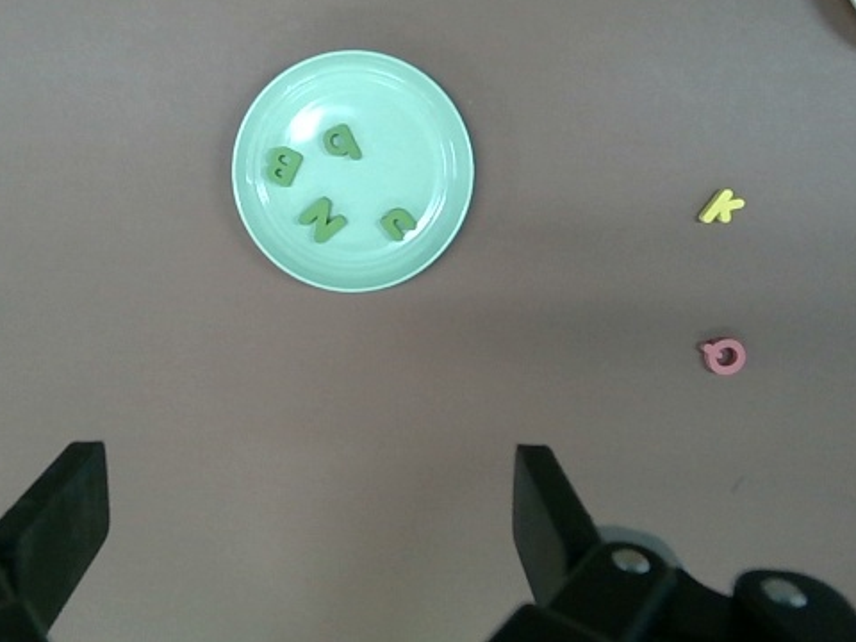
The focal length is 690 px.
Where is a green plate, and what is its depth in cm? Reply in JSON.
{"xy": [353, 161], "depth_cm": 59.1}
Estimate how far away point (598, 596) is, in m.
0.10
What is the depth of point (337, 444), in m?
0.63
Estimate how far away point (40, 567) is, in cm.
12.0
